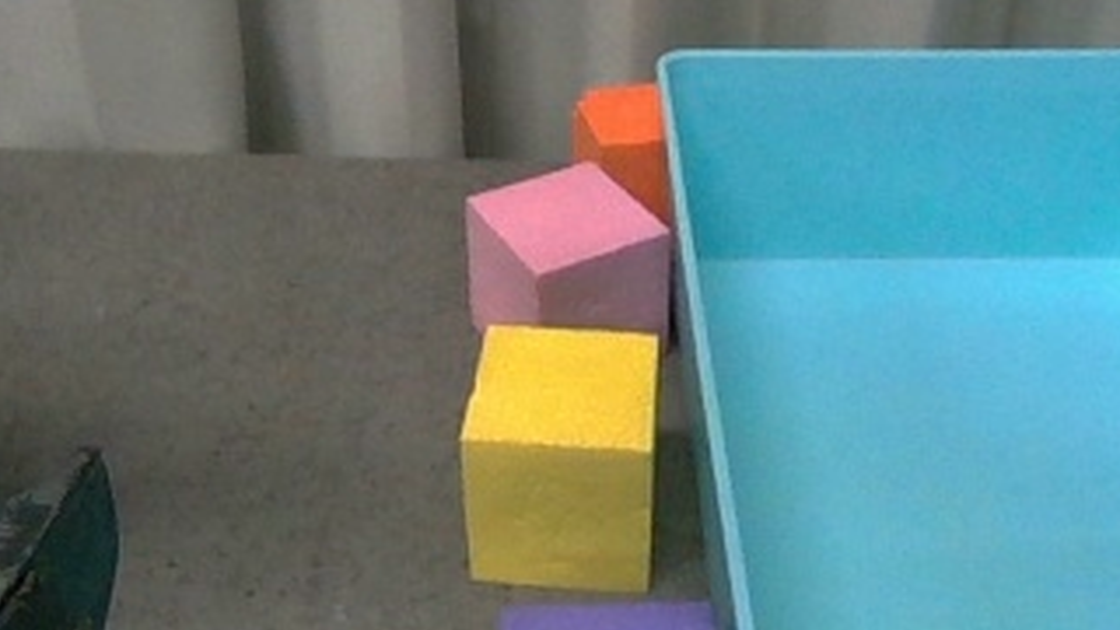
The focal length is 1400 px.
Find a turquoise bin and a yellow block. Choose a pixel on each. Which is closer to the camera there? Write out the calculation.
Turquoise bin: at (1020, 306), depth ≈ 59.5 cm
Yellow block: at (561, 418), depth ≈ 43.5 cm
Compare the depths: 43.5 < 59.5
Answer: yellow block
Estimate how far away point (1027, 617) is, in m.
0.44
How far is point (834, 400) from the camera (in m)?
0.54
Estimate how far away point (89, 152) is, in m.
0.72
